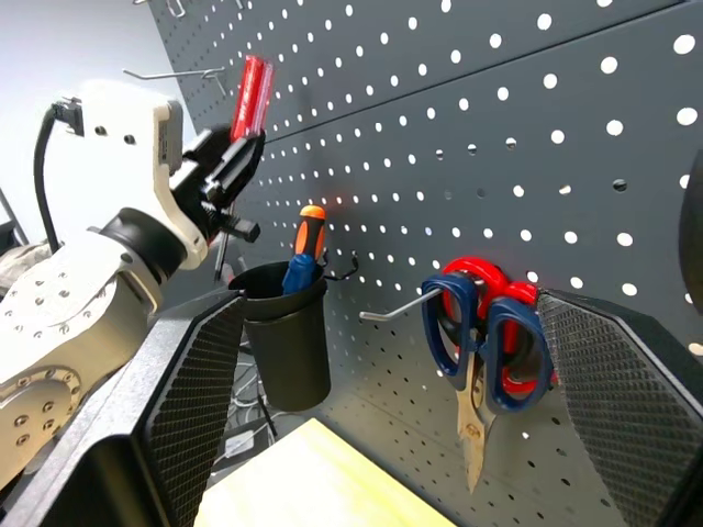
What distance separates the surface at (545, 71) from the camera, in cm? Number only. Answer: 18
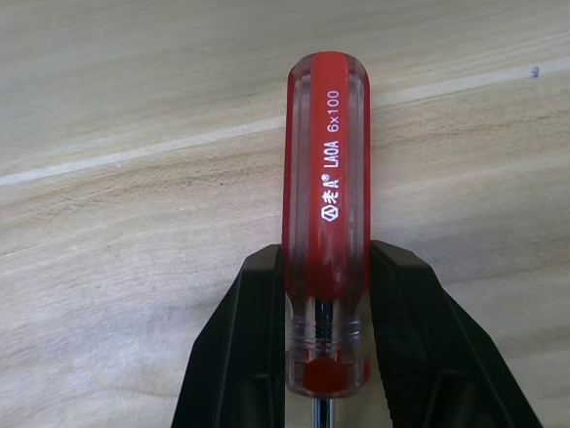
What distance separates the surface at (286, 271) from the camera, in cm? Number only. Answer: 10
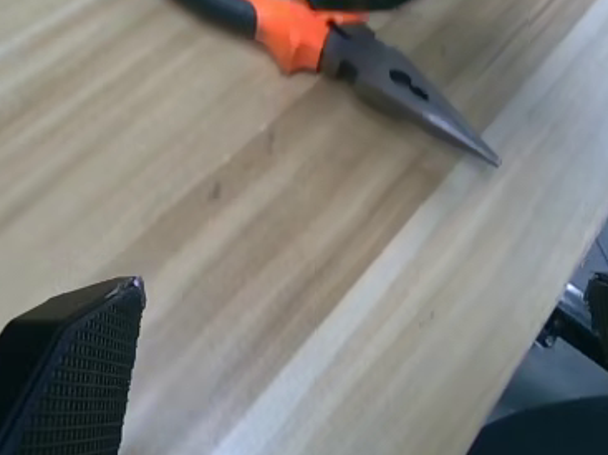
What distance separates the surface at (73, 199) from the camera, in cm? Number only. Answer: 19
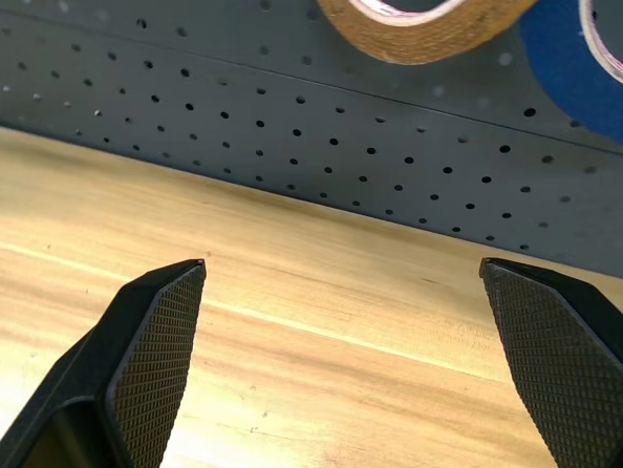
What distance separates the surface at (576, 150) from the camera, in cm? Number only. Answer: 23
